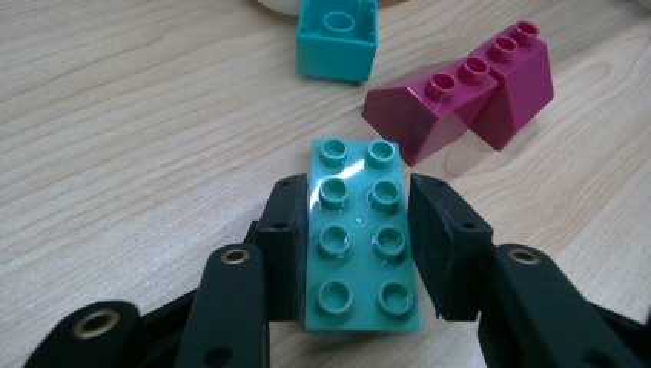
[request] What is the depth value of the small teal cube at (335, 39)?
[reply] Roughly 12.8 cm from the viewpoint.
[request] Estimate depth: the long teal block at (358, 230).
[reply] It's 9.0 cm away.
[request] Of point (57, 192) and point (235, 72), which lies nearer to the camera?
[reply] Point (57, 192), it seems.
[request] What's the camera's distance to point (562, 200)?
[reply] I'd say 12.8 cm.
